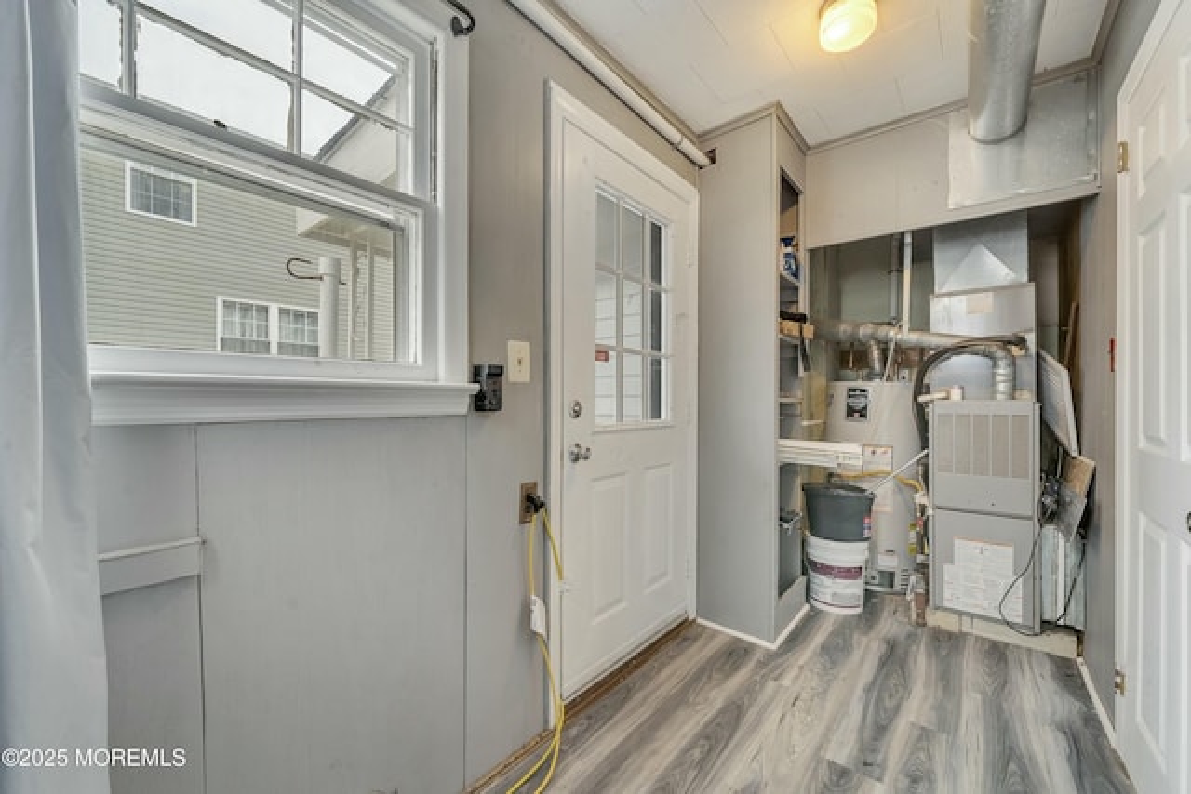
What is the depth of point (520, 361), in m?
1.498
